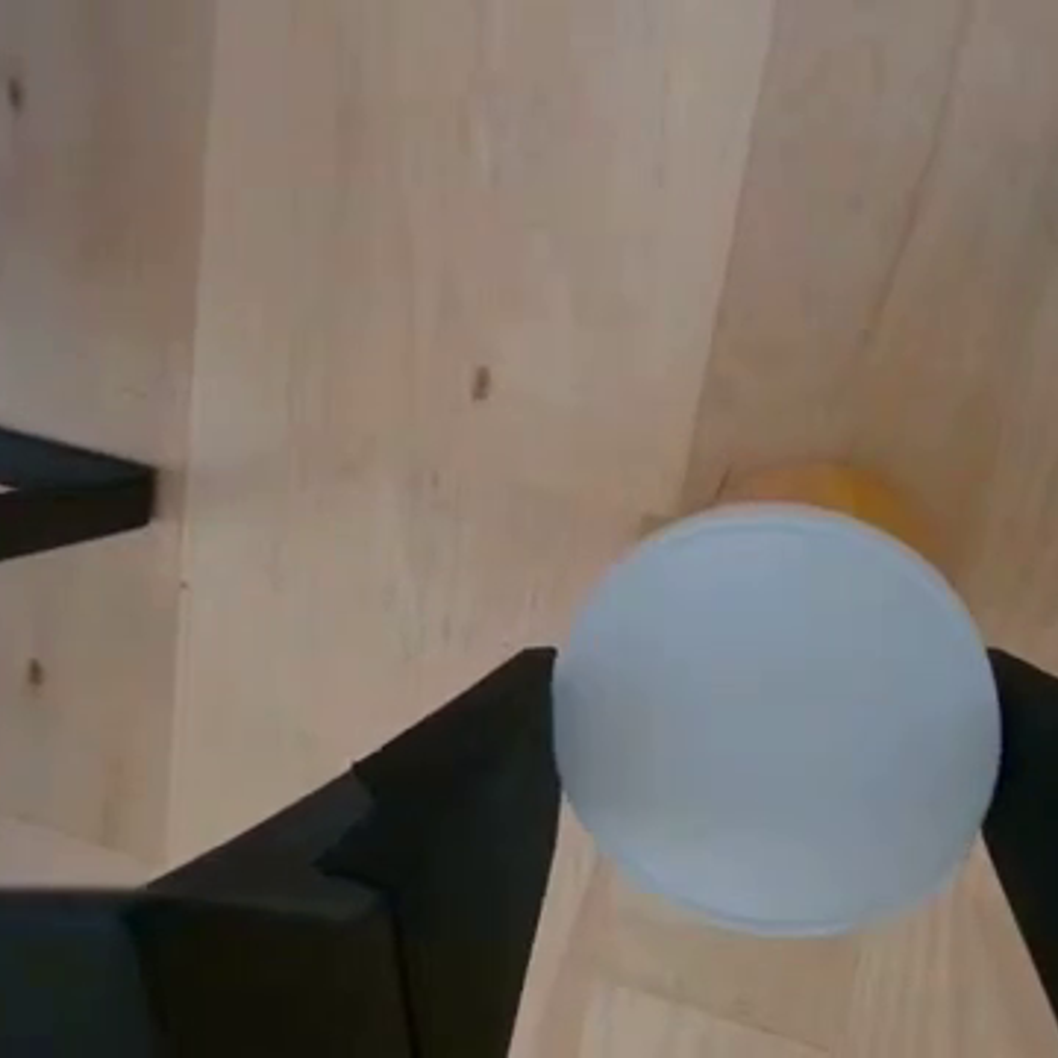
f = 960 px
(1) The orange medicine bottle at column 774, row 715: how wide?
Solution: Approximately 0.044 meters
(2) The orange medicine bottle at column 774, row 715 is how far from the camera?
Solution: Approximately 0.091 meters
